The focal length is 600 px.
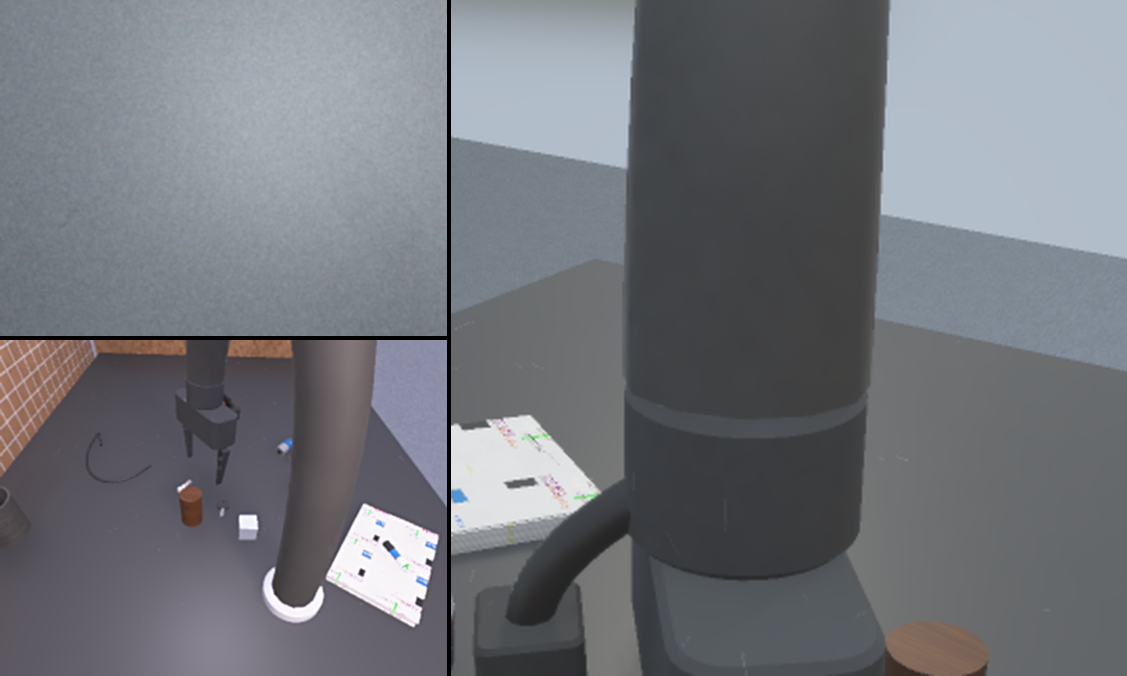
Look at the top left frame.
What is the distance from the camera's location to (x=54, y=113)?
0.119m

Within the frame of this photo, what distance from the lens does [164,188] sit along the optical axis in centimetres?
12.2

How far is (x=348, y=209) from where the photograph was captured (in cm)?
12.3

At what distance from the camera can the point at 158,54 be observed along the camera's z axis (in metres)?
0.117
